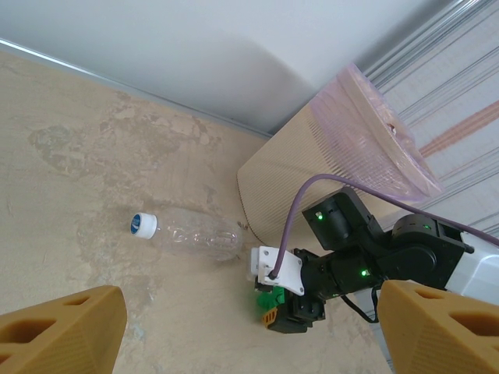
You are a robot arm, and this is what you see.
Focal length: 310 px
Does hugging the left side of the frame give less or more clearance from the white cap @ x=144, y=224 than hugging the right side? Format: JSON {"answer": "less"}
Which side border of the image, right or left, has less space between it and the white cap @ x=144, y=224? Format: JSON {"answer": "left"}
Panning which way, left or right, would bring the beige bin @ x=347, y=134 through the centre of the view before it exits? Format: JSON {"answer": "right"}
